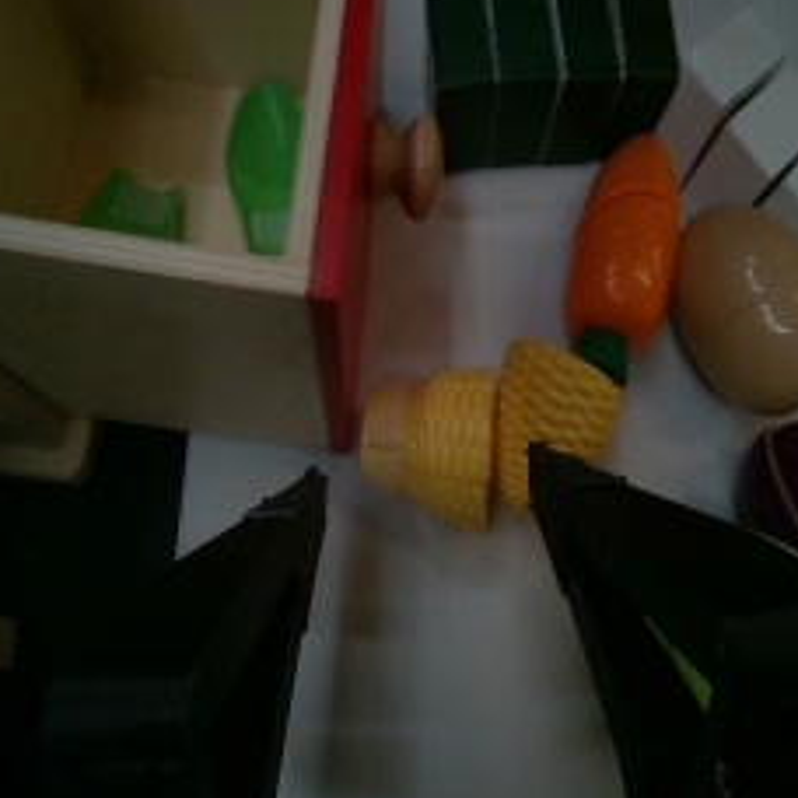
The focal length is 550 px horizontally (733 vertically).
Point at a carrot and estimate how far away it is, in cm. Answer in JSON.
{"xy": [624, 232], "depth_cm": 17.2}
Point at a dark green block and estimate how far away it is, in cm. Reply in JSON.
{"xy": [547, 43], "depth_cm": 18.4}
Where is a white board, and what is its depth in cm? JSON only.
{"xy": [498, 680], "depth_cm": 16.7}
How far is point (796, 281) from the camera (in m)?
0.162
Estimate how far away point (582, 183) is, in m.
0.211
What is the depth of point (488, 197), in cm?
20.8
